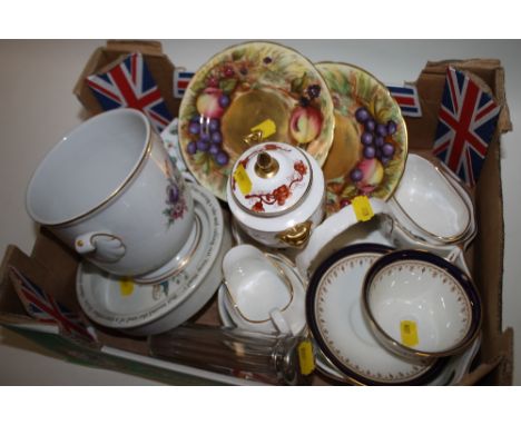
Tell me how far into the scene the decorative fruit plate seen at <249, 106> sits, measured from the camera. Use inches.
The decorative fruit plate seen at <249, 106> sits 32.3 in from the camera.

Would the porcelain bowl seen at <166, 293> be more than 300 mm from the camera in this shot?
Yes.

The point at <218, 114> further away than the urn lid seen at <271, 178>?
Yes.

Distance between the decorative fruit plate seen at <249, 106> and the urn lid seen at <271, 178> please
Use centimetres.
The decorative fruit plate seen at <249, 106> and the urn lid seen at <271, 178> are 15.0 cm apart.

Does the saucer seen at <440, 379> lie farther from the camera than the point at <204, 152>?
No.

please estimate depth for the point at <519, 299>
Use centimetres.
The camera is separated from the point at <519, 299> by 78.7 cm.

